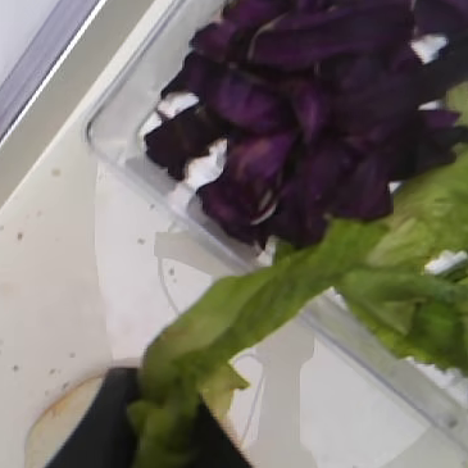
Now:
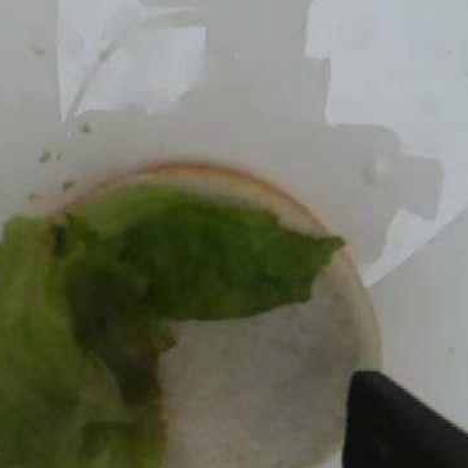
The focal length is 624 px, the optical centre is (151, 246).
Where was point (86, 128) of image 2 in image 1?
[70, 357]
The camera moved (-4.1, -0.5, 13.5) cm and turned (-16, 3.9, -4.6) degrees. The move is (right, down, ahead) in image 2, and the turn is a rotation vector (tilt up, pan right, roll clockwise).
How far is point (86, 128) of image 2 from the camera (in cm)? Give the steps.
In image 1: (70, 357)
Lens distortion: small
Corrected for the turn = (70, 357) rotated by (16, -3.9, 4.6) degrees = (25, 173)
Disparity in x = 25 − 86 = -61 px
Pixels from centre = 25 − 151 = -126 px
Depth = (focal length × move right − pixels from centre × move ahead) ÷ disparity = (624 × (-4.1) − (-126) × 13.5) ÷ (-61) = (-2558.4 − (-1701)) ÷ (-61) = -857.4 ÷ (-61) = 14.1 cm
